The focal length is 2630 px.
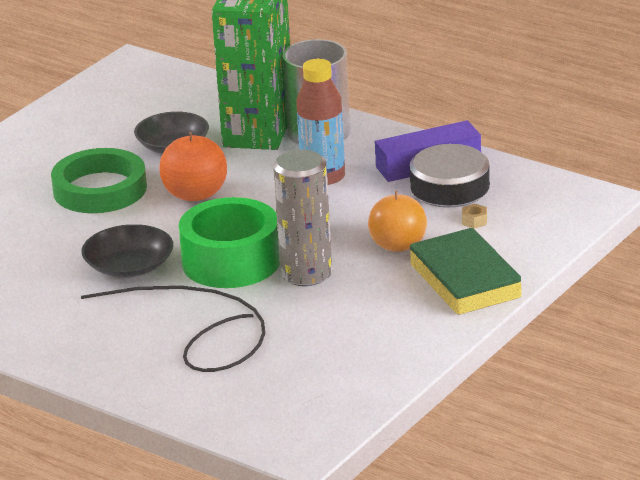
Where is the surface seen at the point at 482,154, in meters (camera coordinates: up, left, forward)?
(0.092, -0.174, 2.820)

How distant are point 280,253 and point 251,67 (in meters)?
0.290

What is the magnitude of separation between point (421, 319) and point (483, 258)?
0.099 m

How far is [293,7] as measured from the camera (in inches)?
190.13

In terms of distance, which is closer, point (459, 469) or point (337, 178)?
point (337, 178)

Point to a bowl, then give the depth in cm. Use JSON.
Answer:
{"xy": [127, 250], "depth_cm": 274.5}

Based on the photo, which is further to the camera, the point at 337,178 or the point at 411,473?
the point at 411,473

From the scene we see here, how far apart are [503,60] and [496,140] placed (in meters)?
0.291

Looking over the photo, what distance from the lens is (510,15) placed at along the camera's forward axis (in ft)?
15.603

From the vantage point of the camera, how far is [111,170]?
2.896 meters

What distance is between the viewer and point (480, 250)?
266.9 cm

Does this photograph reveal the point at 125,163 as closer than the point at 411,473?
Yes

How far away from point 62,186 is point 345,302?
374 millimetres

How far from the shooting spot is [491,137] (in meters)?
4.367

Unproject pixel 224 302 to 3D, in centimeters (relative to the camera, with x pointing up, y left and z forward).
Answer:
(-6.3, 9.6, 265.5)

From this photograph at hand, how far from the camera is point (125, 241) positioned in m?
2.752

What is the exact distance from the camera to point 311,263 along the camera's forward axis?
2656 mm

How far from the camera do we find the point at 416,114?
14.596ft
